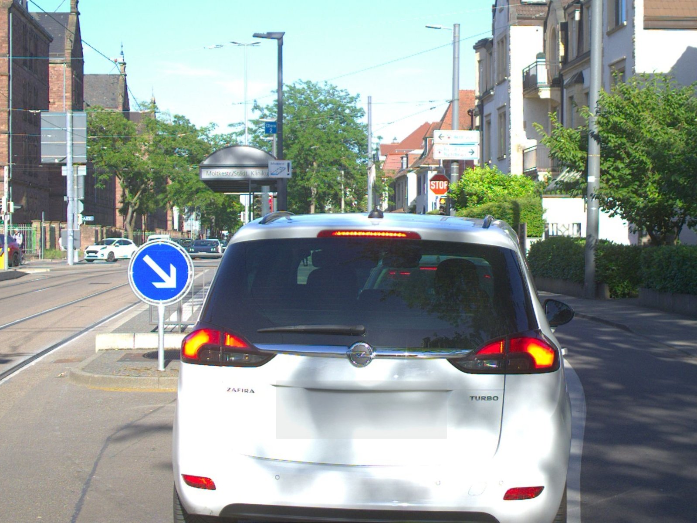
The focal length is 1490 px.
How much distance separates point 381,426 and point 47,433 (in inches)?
225

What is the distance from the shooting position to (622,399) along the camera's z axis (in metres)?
14.5

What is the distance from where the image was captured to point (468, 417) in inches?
245

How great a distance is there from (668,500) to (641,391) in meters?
6.36

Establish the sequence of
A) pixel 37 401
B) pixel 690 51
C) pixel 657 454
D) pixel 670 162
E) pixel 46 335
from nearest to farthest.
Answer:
pixel 657 454 → pixel 37 401 → pixel 46 335 → pixel 670 162 → pixel 690 51

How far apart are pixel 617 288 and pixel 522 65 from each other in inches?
1353

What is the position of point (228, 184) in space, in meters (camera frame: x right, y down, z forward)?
(-2.87, -1.83, 35.56)

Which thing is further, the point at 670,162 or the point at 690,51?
the point at 690,51

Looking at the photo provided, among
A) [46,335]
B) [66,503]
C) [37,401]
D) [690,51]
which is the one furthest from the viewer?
[690,51]

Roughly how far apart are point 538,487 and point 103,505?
3.12m

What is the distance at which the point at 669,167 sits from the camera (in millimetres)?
30898

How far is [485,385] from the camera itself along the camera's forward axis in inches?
244

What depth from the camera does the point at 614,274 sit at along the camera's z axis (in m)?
34.4

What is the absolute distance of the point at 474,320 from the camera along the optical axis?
6.25m

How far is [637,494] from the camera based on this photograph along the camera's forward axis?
9.19 metres

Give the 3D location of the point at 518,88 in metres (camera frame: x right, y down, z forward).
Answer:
(7.79, -7.87, 68.44)

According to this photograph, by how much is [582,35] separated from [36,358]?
47540 mm

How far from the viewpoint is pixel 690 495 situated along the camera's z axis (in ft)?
30.1

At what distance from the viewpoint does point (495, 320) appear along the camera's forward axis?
6.27 m

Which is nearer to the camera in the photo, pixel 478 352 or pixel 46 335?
pixel 478 352

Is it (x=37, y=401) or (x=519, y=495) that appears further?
(x=37, y=401)

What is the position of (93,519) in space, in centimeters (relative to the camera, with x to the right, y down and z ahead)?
(-139, 139, 813)

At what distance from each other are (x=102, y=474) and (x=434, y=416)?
391cm
